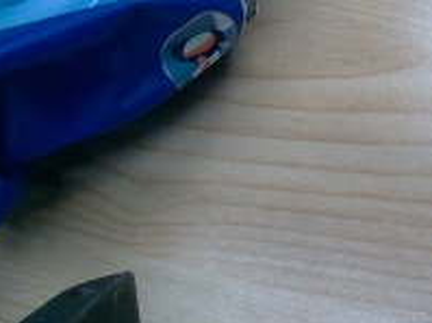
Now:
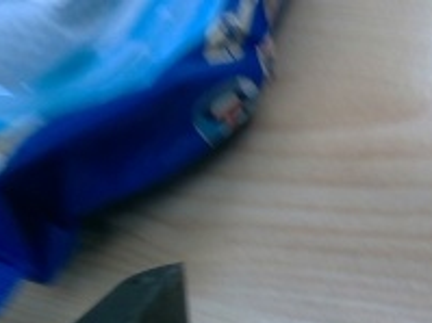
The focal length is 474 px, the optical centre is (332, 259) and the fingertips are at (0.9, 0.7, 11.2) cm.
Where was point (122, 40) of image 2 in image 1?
out of view
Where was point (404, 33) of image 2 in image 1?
out of view
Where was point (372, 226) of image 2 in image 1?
[361, 187]
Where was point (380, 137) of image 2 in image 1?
[373, 89]
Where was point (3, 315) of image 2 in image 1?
out of view
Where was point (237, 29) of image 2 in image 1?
out of view
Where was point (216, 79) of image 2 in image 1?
[186, 12]
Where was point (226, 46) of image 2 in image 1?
out of view
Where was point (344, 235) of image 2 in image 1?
[329, 195]
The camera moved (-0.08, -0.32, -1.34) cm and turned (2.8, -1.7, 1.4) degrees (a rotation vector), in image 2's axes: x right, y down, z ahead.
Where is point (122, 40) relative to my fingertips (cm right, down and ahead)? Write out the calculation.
Same point in image 1: out of view, so can't triangulate
Depth by eye ≈ 12.0 cm
Right of the camera = (x − centre x) × depth / focal length = (122 − 332) × 12.0 / 474 = -5.3 cm
Down from the camera = (y − centre y) × depth / focal length = (40 − 259) × 12.0 / 474 = -5.5 cm
Offset = (right, down, depth) − fingertips = (-5.3, -5.5, 12.0) − (0.9, 0.7, 11.2) = (-6.2, -6.2, 0.8) cm
Would closing now pinch that exact spot? no
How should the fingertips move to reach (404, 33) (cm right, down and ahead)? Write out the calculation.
Same point in image 1: out of view, so can't triangulate
Depth by eye ≈ 17.3 cm
Right of the camera = (x − centre x) × depth / focal length = (404 − 332) × 17.3 / 474 = 2.6 cm
Down from the camera = (y − centre y) × depth / focal length = (33 − 259) × 17.3 / 474 = -8.2 cm
Offset = (right, down, depth) − fingertips = (2.6, -8.2, 17.3) − (0.9, 0.7, 11.2) = (1.7, -8.9, 6.1) cm
Would closing now pinch that exact spot? no
